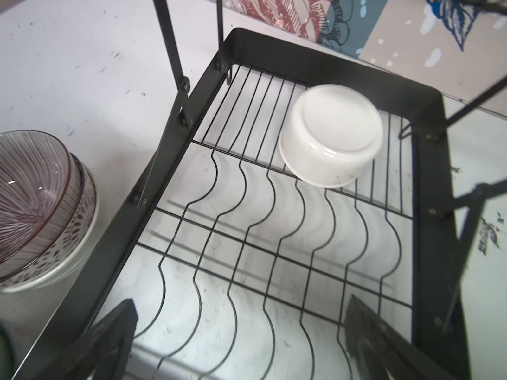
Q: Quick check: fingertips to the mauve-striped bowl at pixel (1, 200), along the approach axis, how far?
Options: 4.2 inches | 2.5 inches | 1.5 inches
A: 4.2 inches
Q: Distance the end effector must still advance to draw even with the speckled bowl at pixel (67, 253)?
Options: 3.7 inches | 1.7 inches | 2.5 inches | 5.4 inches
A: 2.5 inches
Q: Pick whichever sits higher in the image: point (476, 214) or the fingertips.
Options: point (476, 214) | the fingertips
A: point (476, 214)
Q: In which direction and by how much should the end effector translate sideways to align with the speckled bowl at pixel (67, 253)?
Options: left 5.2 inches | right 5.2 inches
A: left 5.2 inches
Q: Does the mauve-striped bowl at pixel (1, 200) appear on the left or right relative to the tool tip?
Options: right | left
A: left
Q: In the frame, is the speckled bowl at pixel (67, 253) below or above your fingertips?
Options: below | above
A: above
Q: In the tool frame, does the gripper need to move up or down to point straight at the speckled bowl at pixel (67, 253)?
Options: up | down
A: down
